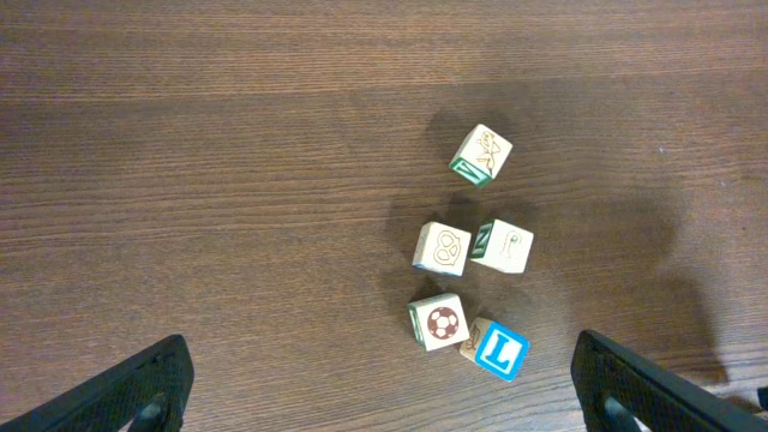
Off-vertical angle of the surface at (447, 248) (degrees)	89
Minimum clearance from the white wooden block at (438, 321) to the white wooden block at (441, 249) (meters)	0.013
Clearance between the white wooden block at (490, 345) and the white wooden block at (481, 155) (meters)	0.095
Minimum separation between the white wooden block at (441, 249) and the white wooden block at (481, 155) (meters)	0.041
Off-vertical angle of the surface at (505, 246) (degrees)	89
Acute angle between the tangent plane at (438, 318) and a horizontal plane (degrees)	2
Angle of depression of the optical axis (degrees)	78
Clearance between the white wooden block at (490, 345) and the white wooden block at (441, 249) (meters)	0.035
